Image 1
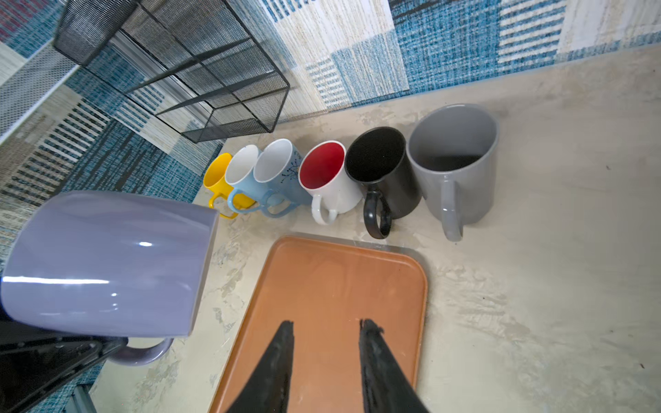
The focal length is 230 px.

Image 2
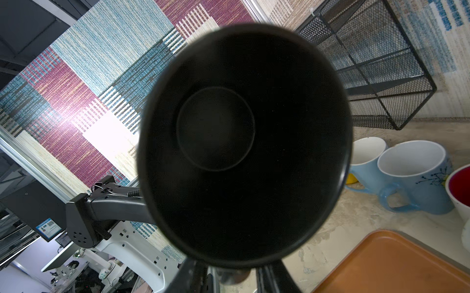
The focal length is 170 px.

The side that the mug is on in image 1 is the right.
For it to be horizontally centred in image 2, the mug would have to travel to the left.
